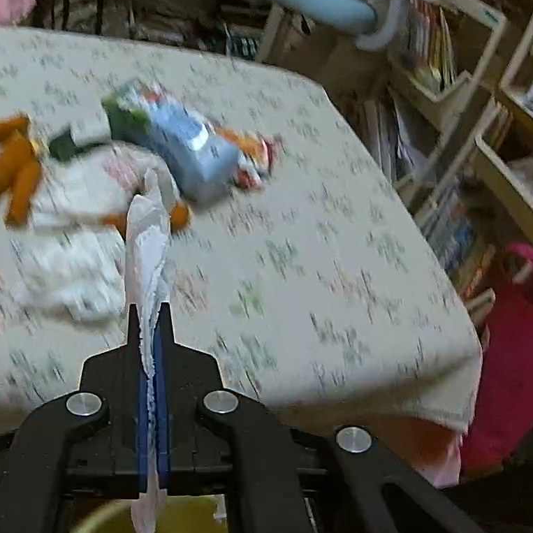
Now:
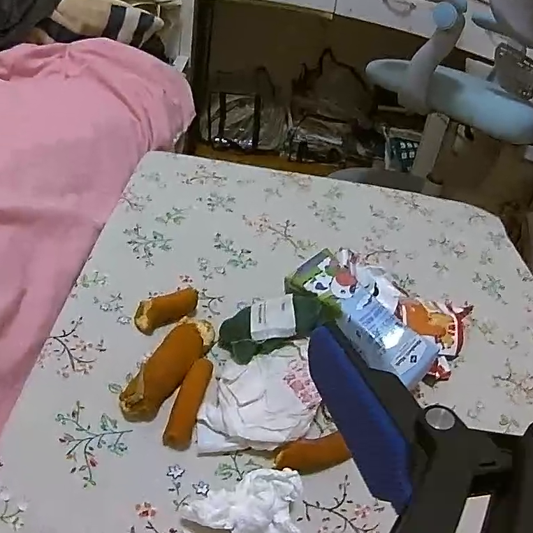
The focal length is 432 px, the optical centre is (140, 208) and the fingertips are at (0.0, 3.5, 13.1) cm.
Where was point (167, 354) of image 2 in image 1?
[4, 161]
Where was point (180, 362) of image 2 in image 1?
[14, 164]
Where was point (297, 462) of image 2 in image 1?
[118, 228]
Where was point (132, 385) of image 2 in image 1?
out of view
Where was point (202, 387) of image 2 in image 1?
[33, 182]
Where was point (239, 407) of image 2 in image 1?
[65, 191]
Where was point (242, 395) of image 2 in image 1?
[67, 183]
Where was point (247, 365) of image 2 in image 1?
[70, 163]
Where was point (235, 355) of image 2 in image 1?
[61, 160]
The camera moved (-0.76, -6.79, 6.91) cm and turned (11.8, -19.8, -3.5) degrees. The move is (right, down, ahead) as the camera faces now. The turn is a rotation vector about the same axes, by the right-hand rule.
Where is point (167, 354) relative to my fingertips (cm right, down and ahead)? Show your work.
In image 1: (4, 161)
Lens distortion: too large to triangulate
Depth by eye ≈ 26.7 cm
Right of the camera ≈ 1.8 cm
Down from the camera ≈ 9.4 cm
From the fingertips = (right, down, depth) - fingertips = (1.8, 9.4, 26.7) - (0.0, 3.5, 13.1) = (1.8, 5.9, 13.6) cm
Between the fingers? no
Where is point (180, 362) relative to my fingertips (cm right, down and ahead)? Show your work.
In image 1: (14, 164)
Lens distortion: too large to triangulate
Depth by eye ≈ 26.4 cm
Right of the camera ≈ 2.6 cm
Down from the camera ≈ 9.9 cm
From the fingertips = (right, down, depth) - fingertips = (2.6, 9.9, 26.4) - (0.0, 3.5, 13.1) = (2.6, 6.4, 13.3) cm
Between the fingers? no
